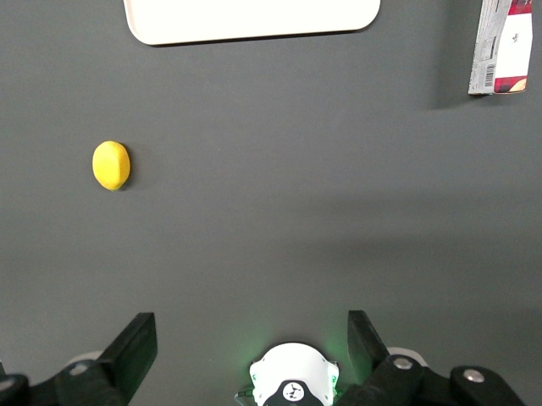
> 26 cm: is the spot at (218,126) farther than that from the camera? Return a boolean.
True
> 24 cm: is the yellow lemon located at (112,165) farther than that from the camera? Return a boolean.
True
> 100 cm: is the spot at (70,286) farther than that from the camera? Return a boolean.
False
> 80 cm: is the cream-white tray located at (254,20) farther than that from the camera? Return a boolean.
False
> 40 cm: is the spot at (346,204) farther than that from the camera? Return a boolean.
True
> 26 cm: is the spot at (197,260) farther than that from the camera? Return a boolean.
True
